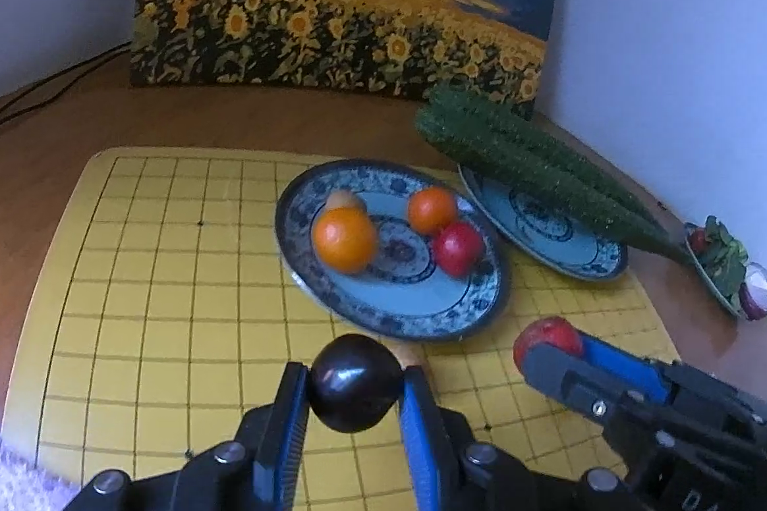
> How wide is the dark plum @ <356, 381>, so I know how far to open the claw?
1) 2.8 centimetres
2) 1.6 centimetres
1
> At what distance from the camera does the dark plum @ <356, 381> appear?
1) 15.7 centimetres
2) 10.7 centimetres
2
